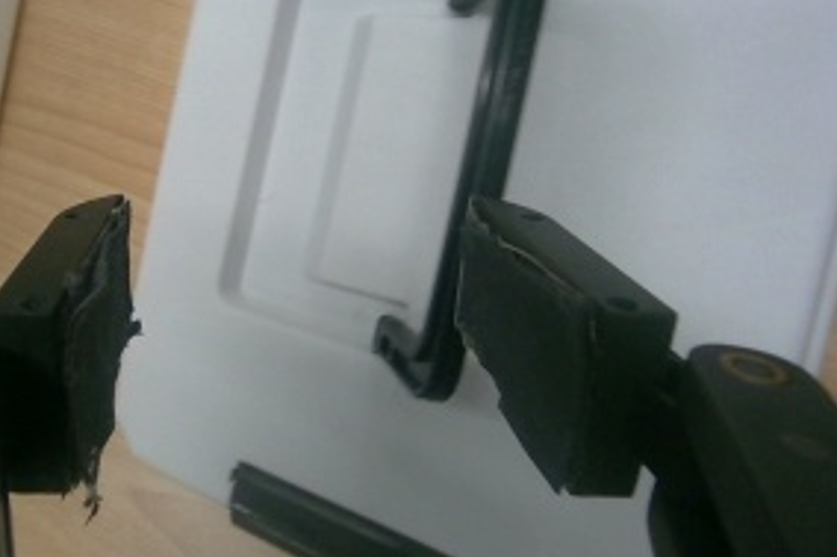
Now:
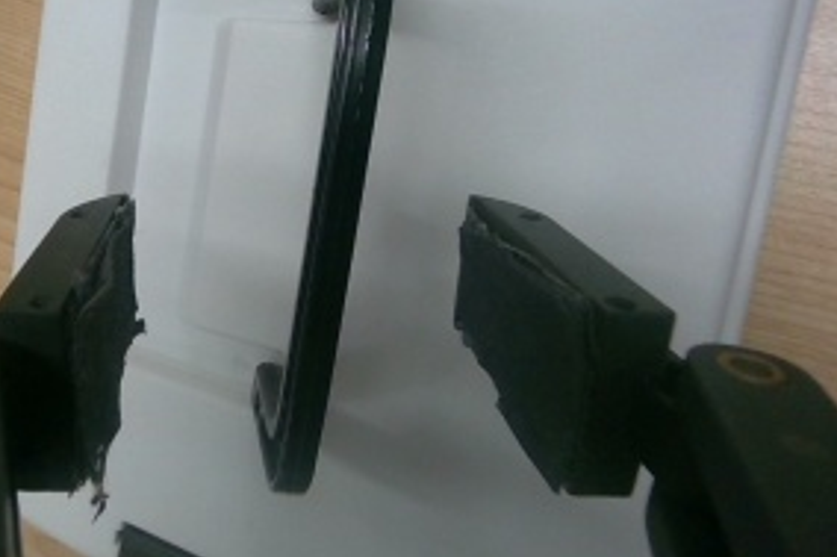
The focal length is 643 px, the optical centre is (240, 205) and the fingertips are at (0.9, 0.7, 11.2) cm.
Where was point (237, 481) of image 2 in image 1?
[353, 420]
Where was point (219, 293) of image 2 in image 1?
[347, 255]
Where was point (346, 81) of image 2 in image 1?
[499, 65]
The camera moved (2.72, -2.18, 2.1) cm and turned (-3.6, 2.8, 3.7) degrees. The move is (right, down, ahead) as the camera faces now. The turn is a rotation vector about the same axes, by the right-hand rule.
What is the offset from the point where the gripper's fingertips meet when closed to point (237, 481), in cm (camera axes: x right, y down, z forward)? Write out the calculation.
Match in image 1: (353, 420)
Lens distortion: small
With the camera's turn undone = (353, 420) rotated by (3.6, -2.8, -3.7) degrees = (331, 368)
Parallax in y = 368 - 481 = -113 px
Pixels from centre = 368 - 205 = 163 px
Depth = (focal length * move down - pixels from centre * move ahead) / parallax = (643 * (-2.18) - 163 * 2.1) / (-113) = (-1401.74 - 342.3) / (-113) = -1744.04 / (-113) = 15.4 cm
Right of the camera = (x - centre x) * depth / focal length = (237 - 240) * 15.4 / 643 = -0.1 cm
Down from the camera = (y - centre y) * depth / focal length = (481 - 205) * 15.4 / 643 = 6.6 cm
Offset = (right, down, depth) - fingertips = (-0.1, 6.6, 15.4) - (0.9, 0.7, 11.2) = (-1.0, 5.9, 4.2) cm
Between the fingers? no
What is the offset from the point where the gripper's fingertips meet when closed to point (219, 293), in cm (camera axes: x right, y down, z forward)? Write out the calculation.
Match in image 1: (347, 255)
Lens distortion: small
With the camera's turn undone = (347, 255) rotated by (3.6, -2.8, -3.7) degrees = (316, 208)
Parallax in x = 316 - 219 = 97 px
Pixels from centre = 316 - 240 = 76 px
Depth = (focal length * move right - pixels from centre * move ahead) / parallax = (643 * 2.72 - 76 * 2.1) / 97 = (1748.96 - 159.6) / 97 = 1589.36 / 97 = 16.4 cm
Right of the camera = (x - centre x) * depth / focal length = (219 - 240) * 16.4 / 643 = -0.5 cm
Down from the camera = (y - centre y) * depth / focal length = (293 - 205) * 16.4 / 643 = 2.2 cm
Offset = (right, down, depth) - fingertips = (-0.5, 2.2, 16.4) - (0.9, 0.7, 11.2) = (-1.4, 1.5, 5.2) cm
Between the fingers? no
